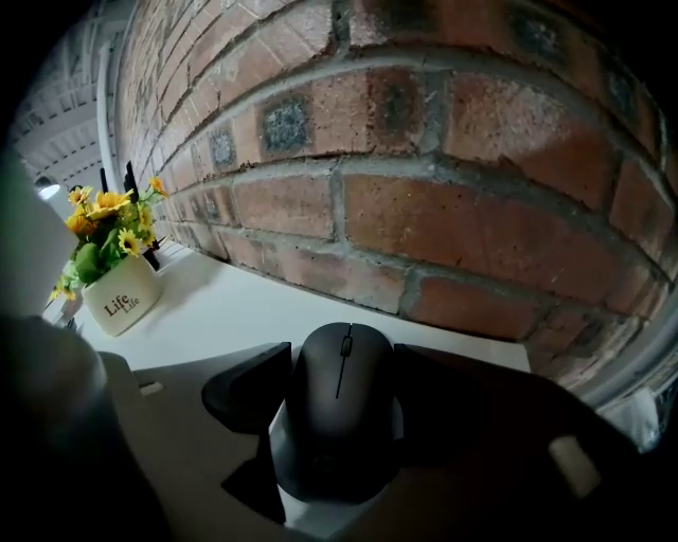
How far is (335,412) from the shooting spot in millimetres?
66

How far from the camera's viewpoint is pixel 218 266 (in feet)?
0.685

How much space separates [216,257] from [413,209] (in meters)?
0.294

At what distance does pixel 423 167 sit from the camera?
0.068 m

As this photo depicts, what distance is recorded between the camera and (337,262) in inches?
5.06

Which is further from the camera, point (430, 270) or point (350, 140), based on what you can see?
point (430, 270)

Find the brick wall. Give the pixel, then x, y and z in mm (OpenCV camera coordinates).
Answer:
[424, 191], at (44, -41, 74)

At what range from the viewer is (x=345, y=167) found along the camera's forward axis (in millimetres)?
84

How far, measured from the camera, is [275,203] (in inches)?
4.73

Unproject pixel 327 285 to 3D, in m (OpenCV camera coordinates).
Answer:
(-0.012, 0.017, 0.149)

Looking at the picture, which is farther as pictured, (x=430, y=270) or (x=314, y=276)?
(x=314, y=276)

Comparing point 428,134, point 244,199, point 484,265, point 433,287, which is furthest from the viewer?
point 244,199

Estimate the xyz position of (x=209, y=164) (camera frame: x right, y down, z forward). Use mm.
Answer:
(-142, -111, 124)

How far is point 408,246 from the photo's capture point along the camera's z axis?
96 millimetres

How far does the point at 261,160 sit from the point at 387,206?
0.331ft

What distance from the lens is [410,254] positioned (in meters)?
0.099

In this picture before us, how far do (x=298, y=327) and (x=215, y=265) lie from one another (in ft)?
0.616

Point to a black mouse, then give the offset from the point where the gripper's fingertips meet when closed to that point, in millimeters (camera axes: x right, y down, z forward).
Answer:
(340, 407), offset (7, 20, -39)

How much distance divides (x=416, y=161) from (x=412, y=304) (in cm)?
10.1
